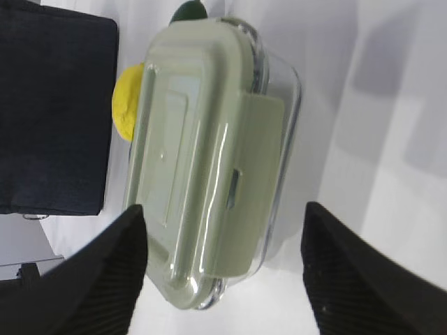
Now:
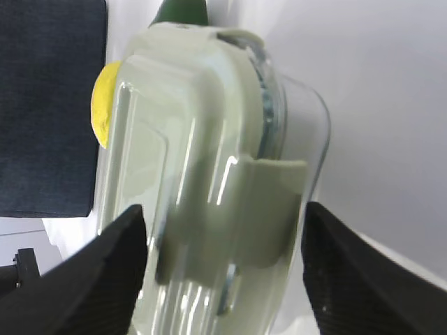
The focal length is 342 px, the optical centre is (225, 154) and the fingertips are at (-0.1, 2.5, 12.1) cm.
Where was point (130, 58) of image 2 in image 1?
[157, 47]
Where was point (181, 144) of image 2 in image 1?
[198, 97]
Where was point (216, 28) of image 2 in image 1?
[220, 16]
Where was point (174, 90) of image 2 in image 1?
[192, 60]
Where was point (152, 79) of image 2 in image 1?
[175, 56]
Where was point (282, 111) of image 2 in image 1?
[266, 70]
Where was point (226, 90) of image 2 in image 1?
[229, 52]
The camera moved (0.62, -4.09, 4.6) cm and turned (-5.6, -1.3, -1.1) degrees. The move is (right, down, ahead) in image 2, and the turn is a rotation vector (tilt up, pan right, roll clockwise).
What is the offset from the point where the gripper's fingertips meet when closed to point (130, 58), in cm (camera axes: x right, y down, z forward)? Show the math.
Same point in image 1: (157, 47)
Lens distortion: small
Without the rotation = (157, 47) rotated by (5.6, 1.3, 1.1) degrees = (165, 8)
Parallax in y = 8 - 58 = -50 px
Pixels from centre = 8 - 154 = -146 px
Depth = (focal length * move down - pixels from centre * move ahead) / parallax = (342 * (-4.09) - (-146) * 4.6) / (-50) = (-1398.78 - (-671.6)) / (-50) = -727.18 / (-50) = 14.5 cm
Right of the camera = (x - centre x) * depth / focal length = (130 - 225) * 14.5 / 342 = -4.0 cm
Down from the camera = (y - centre y) * depth / focal length = (58 - 154) * 14.5 / 342 = -4.1 cm
From the fingertips = (right, down, depth) - fingertips = (-4.0, -4.1, 14.5) - (-0.1, 2.5, 12.1) = (-3.9, -6.6, 2.4) cm
Between the fingers? no
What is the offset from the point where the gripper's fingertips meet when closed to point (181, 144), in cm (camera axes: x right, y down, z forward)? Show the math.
Same point in image 1: (198, 97)
Lens distortion: small
Without the rotation = (198, 97) rotated by (5.6, 1.3, 1.1) degrees = (207, 62)
Parallax in y = 62 - 144 = -82 px
Pixels from centre = 62 - 154 = -92 px
Depth = (focal length * move down - pixels from centre * move ahead) / parallax = (342 * (-4.09) - (-92) * 4.6) / (-82) = (-1398.78 - (-423.2)) / (-82) = -975.58 / (-82) = 11.9 cm
Right of the camera = (x - centre x) * depth / focal length = (181 - 225) * 11.9 / 342 = -1.5 cm
Down from the camera = (y - centre y) * depth / focal length = (144 - 154) * 11.9 / 342 = -0.3 cm
From the fingertips = (right, down, depth) - fingertips = (-1.5, -0.3, 11.9) - (-0.1, 2.5, 12.1) = (-1.4, -2.8, -0.2) cm
Between the fingers? no
